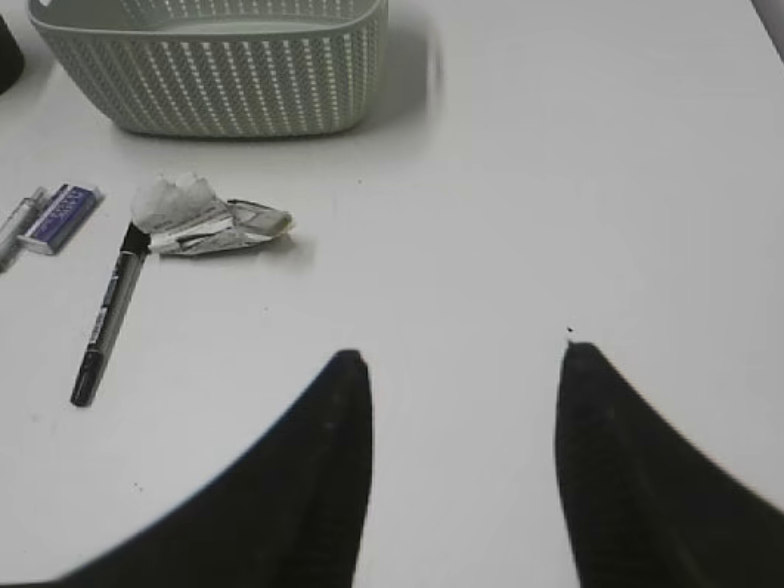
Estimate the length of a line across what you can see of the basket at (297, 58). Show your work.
True size ~ 18.8 cm
Opposite edges: (40, 32), (386, 32)
Size in the image = 386 - 40 = 346 px
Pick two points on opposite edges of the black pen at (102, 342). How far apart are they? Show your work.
True size ~ 10.4 cm
Opposite edges: (80, 407), (140, 231)
Size in the image = sqrt((140 - 80)**2 + (407 - 231)**2) = 186 px
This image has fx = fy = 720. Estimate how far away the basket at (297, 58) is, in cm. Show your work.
Depth = focal length * true size / size in the image = 720 * 18.8 / 346 = 39.1 cm
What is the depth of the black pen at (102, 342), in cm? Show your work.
Depth = focal length * true size / size in the image = 720 * 10.4 / 186 = 40.3 cm
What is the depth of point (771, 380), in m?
0.37
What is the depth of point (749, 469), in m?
0.34
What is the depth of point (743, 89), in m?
0.50
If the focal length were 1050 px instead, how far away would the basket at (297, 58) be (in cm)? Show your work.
Depth = focal length * true size / size in the image = 1050 * 18.8 / 346 = 57.1 cm
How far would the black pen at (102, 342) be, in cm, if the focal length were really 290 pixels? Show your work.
Depth = focal length * true size / size in the image = 290 * 10.4 / 186 = 16.2 cm
